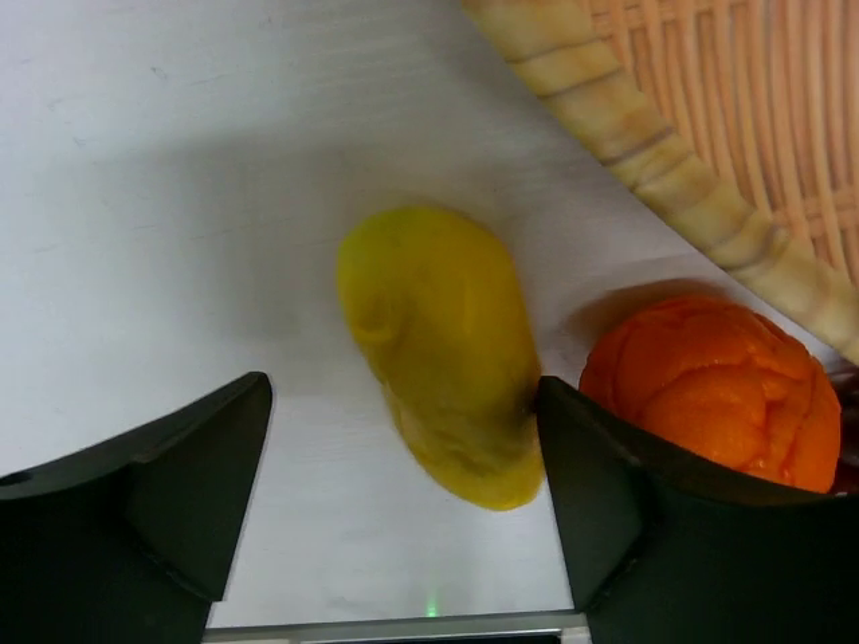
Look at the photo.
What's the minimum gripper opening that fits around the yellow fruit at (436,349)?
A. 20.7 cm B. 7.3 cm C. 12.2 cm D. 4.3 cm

D.

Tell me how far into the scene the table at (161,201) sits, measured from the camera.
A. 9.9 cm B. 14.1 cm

B.

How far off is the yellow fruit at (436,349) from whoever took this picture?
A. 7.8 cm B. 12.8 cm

B.

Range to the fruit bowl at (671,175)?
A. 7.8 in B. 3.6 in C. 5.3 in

B.

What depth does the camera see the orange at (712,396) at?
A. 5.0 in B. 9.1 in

A.

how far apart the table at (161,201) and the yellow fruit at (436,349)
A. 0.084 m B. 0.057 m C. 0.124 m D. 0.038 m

A.

